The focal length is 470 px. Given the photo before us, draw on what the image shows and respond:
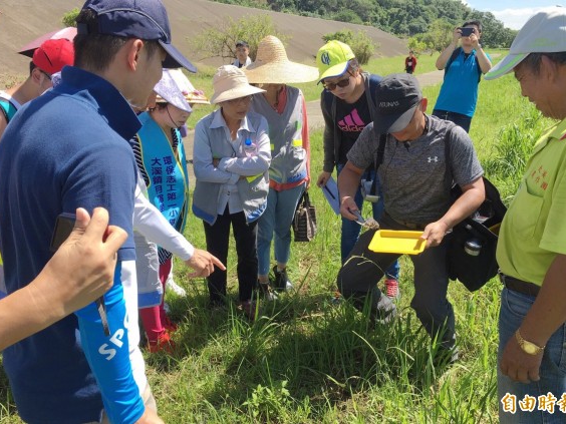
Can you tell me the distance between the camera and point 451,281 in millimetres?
3171

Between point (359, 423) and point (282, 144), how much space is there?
1.87 meters

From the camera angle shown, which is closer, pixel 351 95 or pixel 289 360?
pixel 289 360

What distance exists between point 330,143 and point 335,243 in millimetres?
988

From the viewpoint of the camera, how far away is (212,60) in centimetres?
3031

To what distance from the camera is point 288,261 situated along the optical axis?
3748 millimetres

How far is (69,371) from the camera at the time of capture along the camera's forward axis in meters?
1.17

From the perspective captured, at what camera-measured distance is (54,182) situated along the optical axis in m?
0.97

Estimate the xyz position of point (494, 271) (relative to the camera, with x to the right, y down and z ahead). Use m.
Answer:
(0.97, 0.27, 2.14)

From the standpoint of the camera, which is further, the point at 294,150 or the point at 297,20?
the point at 297,20

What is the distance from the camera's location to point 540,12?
1.40 meters

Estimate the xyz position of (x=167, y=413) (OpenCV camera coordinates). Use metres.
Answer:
(-0.53, 0.92, 2.15)

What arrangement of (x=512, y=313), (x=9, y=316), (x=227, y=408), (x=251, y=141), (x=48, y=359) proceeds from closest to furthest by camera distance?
(x=9, y=316) → (x=48, y=359) → (x=512, y=313) → (x=227, y=408) → (x=251, y=141)

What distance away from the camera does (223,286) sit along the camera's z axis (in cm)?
306

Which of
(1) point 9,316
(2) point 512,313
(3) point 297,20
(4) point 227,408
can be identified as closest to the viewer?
(1) point 9,316

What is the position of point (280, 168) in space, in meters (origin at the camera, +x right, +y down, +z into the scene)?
(-0.02, -0.29, 3.22)

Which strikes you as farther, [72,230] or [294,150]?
[294,150]

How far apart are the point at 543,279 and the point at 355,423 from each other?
994 mm

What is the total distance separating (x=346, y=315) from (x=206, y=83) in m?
16.8

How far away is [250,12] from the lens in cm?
4608

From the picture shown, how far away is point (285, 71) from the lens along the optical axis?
10.3ft

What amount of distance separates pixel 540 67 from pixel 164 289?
7.89 ft

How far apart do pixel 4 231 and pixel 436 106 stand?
4873mm
